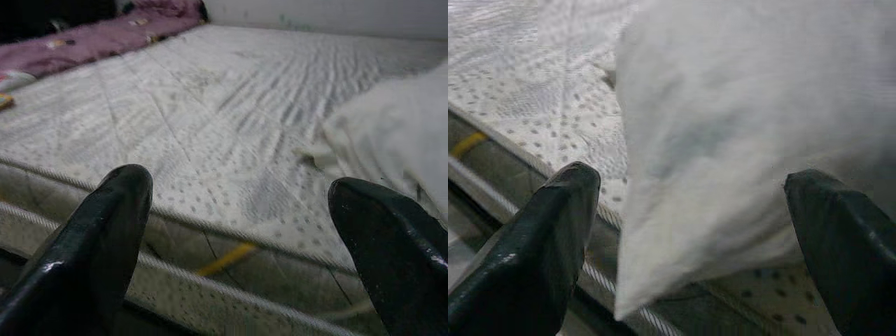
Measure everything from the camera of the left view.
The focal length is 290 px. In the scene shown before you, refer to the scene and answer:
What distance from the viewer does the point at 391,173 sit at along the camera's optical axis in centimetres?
32.0

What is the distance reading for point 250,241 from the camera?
0.319 m

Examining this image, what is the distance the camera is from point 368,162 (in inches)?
13.58

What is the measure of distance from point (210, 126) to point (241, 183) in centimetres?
18.1

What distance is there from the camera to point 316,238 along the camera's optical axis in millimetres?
318

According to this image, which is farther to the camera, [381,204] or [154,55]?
[154,55]

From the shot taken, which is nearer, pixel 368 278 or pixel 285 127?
pixel 368 278

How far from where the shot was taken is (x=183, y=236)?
0.342 meters

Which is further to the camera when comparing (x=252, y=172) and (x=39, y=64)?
(x=39, y=64)

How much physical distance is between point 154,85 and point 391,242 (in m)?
0.734

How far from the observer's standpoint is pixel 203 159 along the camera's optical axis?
0.446 metres

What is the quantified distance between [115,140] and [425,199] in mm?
458

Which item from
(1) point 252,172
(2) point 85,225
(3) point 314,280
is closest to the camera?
(2) point 85,225

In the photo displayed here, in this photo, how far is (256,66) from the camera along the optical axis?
0.884m

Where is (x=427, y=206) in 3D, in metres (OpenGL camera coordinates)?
(0.208, -0.040, -0.288)

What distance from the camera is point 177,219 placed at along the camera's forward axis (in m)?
0.345

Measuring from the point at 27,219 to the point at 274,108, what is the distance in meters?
0.496

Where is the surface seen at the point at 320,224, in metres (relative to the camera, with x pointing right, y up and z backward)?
(0.113, -0.068, -0.334)

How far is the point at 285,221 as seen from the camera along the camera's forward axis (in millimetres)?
339

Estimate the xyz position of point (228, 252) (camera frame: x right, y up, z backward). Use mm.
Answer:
(4, -98, -324)

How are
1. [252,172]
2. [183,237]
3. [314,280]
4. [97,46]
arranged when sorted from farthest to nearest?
[97,46]
[252,172]
[183,237]
[314,280]

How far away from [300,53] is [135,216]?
42.52 inches

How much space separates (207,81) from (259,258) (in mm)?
557
